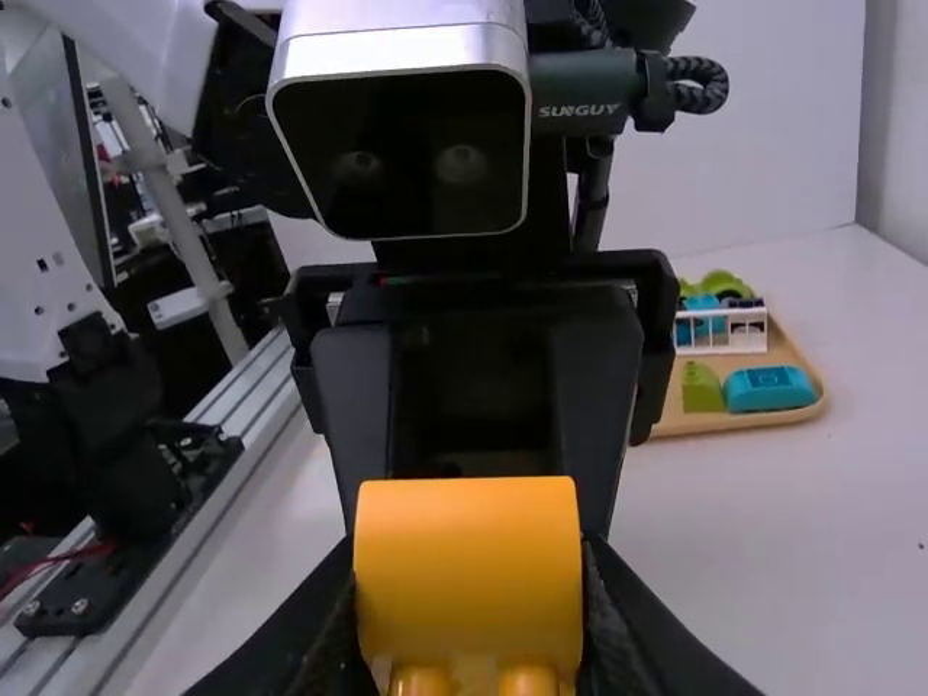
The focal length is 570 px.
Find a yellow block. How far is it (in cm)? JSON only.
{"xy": [469, 573], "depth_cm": 7.8}
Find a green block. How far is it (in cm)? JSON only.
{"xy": [703, 398], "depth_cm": 45.9}
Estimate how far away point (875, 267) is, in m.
0.616
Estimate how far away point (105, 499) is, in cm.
40.3
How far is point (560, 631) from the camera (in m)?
0.078
